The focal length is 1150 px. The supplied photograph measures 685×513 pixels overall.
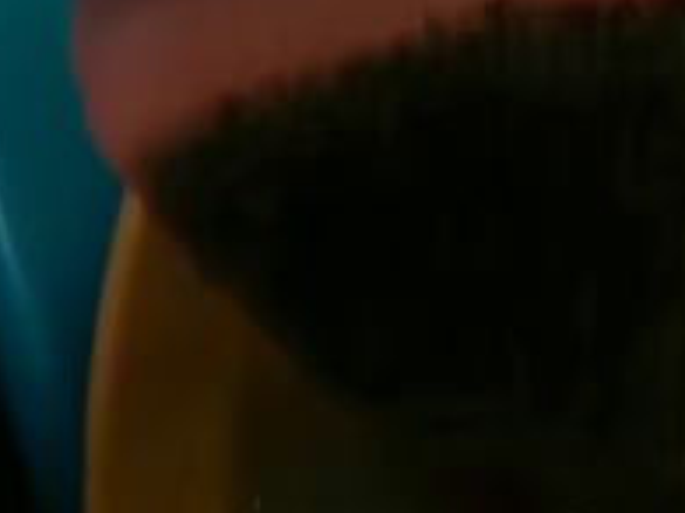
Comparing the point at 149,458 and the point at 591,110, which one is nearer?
the point at 591,110

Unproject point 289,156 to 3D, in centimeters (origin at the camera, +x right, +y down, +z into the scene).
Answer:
(-0.3, -0.6, 7.4)

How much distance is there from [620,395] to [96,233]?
0.133ft

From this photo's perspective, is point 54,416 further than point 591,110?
Yes

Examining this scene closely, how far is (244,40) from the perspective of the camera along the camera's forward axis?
0.245 ft

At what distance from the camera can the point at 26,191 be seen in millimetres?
90

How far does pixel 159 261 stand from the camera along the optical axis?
0.280 ft

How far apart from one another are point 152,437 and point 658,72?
4.6cm

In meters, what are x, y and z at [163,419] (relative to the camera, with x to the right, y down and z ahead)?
(-0.012, 0.012, 0.090)

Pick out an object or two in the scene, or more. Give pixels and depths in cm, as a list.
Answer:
- dark sponge [584,96]: 6.9 cm

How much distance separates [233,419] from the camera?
0.091 metres

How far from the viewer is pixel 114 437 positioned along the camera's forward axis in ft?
0.293

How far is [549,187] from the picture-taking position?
0.237 feet

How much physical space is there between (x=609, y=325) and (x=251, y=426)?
0.030m

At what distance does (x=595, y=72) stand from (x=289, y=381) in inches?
1.38

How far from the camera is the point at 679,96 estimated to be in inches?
2.66

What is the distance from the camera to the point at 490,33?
6.8 centimetres
